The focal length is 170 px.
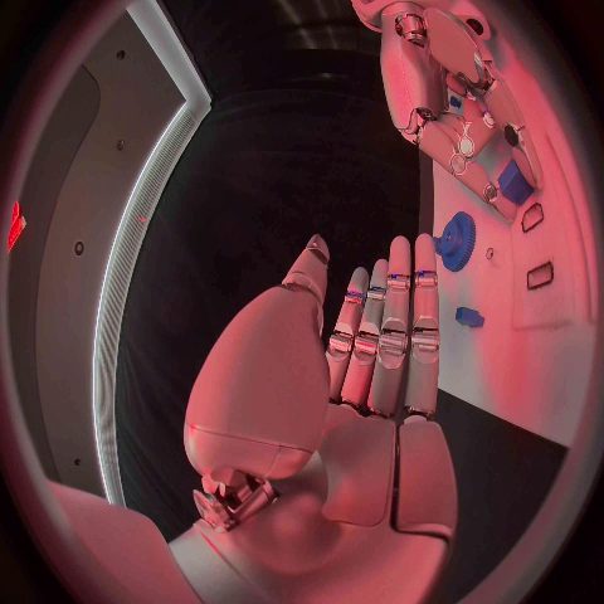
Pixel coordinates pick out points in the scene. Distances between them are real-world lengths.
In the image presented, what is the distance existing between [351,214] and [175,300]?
919 mm

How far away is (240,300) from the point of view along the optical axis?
2.143 ft

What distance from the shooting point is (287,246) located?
2.083 feet

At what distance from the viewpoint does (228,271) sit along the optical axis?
0.690m

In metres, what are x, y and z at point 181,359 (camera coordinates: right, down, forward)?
(-0.605, 0.223, 0.689)

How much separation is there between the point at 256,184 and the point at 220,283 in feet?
1.340

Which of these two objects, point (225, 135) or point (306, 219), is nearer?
point (306, 219)

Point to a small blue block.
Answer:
(467, 316)

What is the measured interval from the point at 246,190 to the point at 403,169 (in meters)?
0.717

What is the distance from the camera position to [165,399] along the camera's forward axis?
68.1 cm

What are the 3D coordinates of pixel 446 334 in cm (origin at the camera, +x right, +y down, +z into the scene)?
(16.7, 3.0, 16.2)

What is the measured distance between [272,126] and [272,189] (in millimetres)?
410

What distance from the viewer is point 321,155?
2.162 feet

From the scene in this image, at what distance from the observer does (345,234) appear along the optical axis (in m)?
0.588

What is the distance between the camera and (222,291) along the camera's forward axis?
68.4cm

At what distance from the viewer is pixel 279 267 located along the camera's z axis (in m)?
0.630

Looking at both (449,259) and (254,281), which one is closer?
(449,259)
